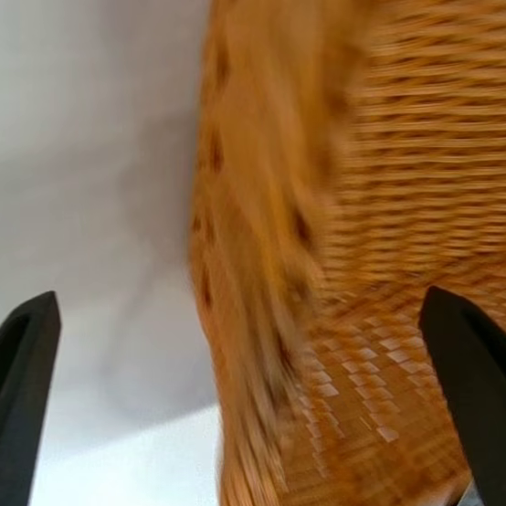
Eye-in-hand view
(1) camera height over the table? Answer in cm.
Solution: 15.6 cm.
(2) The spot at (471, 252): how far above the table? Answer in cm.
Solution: 1.6 cm.
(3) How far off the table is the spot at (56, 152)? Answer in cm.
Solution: 0.0 cm.
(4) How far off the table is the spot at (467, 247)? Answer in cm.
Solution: 1.5 cm.
